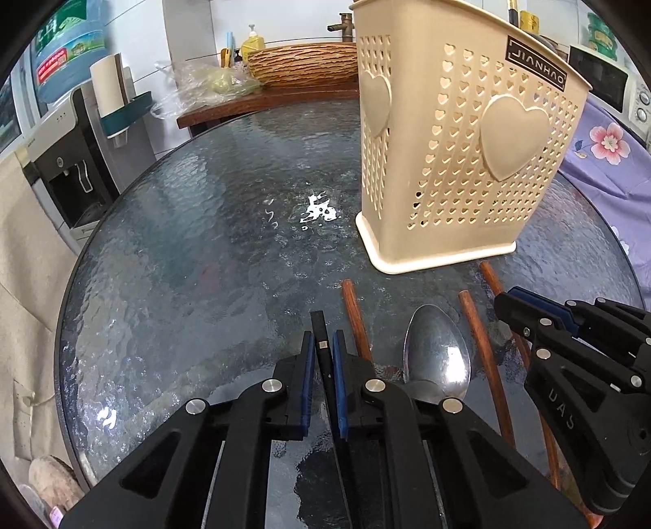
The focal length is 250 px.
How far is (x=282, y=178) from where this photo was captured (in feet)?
0.774

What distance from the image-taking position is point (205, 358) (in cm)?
12.6

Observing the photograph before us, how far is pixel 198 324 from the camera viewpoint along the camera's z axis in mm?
139

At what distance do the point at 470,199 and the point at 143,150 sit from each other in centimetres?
90.8

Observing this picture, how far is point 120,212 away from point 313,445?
0.333 metres

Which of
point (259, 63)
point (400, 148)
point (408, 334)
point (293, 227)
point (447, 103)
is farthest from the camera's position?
point (259, 63)

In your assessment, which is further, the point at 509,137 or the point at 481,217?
the point at 481,217

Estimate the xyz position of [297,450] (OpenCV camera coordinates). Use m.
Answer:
(-0.013, 0.083, 0.096)

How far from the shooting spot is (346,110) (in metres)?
0.397

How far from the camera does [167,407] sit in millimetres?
106

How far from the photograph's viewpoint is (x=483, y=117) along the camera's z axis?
0.074 metres

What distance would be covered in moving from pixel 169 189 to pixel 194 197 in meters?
0.059

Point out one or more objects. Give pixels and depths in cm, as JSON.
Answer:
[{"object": "black stick", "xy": [322, 346], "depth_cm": 11.5}]

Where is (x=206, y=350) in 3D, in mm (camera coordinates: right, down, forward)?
(-69, 45, 129)

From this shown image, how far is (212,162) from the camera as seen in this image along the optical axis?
0.921 ft

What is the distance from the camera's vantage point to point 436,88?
6.6cm

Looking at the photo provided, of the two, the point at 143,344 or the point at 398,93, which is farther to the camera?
the point at 143,344

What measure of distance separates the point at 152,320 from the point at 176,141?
30.99 inches
